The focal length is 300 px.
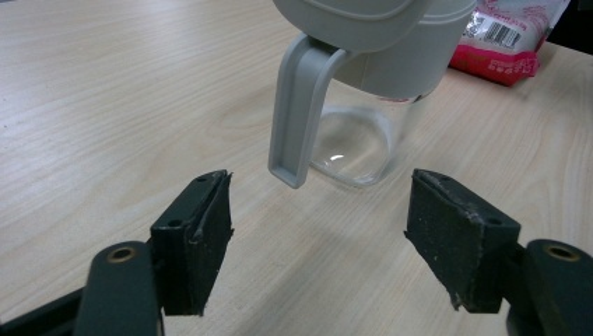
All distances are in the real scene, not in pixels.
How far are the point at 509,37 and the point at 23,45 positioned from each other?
1.464ft

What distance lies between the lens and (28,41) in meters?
0.281

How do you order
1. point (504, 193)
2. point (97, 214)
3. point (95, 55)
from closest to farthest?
point (97, 214) < point (504, 193) < point (95, 55)

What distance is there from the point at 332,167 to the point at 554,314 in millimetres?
157

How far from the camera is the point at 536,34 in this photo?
0.289m

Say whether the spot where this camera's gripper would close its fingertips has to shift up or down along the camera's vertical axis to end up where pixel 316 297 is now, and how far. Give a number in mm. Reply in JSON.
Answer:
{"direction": "down", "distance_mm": 53}

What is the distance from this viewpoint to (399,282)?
0.496 ft

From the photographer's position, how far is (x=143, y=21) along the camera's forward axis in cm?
33.4

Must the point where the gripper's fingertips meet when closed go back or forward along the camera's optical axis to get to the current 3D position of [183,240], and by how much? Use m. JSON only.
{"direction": "back", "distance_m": 0.048}

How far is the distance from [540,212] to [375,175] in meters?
0.108

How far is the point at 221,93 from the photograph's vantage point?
0.824ft

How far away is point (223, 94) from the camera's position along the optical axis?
25.0cm

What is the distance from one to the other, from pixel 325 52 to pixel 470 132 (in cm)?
18.2

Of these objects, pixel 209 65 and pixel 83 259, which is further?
pixel 209 65

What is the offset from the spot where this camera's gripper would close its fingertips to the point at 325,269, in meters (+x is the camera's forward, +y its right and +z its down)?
(0.039, 0.005, 0.043)

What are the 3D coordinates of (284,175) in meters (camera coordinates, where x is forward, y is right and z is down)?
(0.157, -0.006, 0.004)

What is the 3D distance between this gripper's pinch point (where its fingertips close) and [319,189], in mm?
76

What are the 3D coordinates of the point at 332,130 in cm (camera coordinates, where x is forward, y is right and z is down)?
(23.0, 2.7, -2.8)

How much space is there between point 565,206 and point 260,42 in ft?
0.977

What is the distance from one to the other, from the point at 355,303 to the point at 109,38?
32.9 cm

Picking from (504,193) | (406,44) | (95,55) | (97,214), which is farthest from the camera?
(95,55)

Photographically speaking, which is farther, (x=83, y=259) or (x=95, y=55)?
(x=95, y=55)

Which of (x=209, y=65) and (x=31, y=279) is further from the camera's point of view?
(x=209, y=65)

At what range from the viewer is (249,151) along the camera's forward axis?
20.6cm

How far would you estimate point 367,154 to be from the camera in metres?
0.216

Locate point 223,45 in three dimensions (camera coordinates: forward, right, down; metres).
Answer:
(0.312, -0.076, -0.127)

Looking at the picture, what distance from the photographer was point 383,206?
0.605ft
